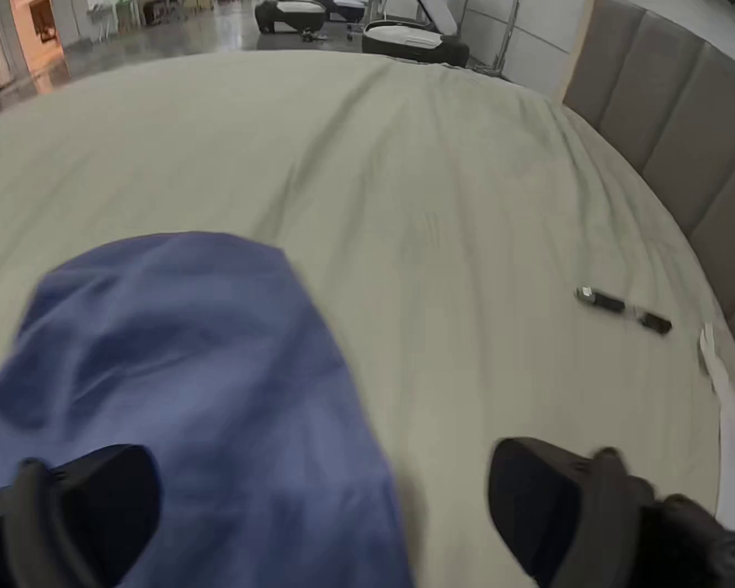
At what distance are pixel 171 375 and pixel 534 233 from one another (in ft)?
0.87

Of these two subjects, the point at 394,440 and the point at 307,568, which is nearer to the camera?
the point at 307,568

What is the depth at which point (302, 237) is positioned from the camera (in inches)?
7.34

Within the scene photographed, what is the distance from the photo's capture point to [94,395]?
4.25 inches

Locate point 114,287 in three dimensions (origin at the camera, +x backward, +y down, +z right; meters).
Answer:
(-0.142, -0.005, -0.145)

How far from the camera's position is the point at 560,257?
223 mm

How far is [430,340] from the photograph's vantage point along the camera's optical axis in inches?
6.36

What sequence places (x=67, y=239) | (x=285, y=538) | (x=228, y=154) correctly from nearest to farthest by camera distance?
(x=285, y=538) < (x=67, y=239) < (x=228, y=154)

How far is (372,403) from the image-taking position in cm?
13.8

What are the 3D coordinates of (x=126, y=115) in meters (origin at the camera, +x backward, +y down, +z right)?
(-0.272, -0.233, -0.293)

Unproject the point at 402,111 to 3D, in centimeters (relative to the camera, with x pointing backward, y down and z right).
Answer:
(-32.6, -21.1, 4.7)

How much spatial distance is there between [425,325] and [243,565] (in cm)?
14.3

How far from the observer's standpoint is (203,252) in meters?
0.17

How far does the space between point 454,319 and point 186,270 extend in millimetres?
154

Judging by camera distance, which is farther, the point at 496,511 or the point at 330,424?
the point at 330,424

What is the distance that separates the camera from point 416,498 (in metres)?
0.12

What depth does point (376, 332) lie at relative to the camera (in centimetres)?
15.8

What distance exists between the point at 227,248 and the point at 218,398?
90mm

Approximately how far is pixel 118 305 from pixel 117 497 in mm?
120

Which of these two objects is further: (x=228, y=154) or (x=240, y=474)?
(x=228, y=154)

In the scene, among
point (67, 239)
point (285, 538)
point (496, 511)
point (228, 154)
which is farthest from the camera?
point (228, 154)

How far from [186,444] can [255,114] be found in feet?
1.01

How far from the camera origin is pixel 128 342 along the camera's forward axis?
0.417ft
